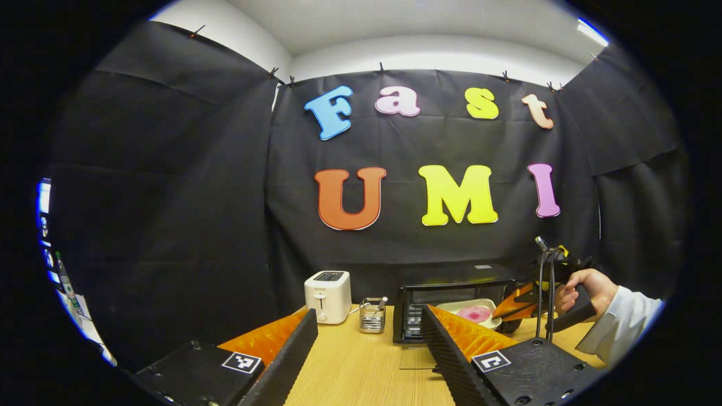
Of the two, the spot at pixel <330, 246> and the spot at pixel <267, 355>, which one is farther back?
the spot at pixel <330, 246>

Of the two, the spot at pixel <331, 87> and the spot at pixel <545, 158>, which one is farther back?
the spot at pixel <331, 87>

Of the two, the spot at pixel <429, 83> and the spot at pixel <525, 213>, which one is farther back?
the spot at pixel <429, 83>

The spot at pixel <384, 168> — depth in centimetres? Round it. Write numbers in words.
ninety-four centimetres

How far from the spot at pixel <331, 87> is the spot at pixel <525, 213> in centimetres? Round it. Write numbers in words.
one hundred twenty-two centimetres

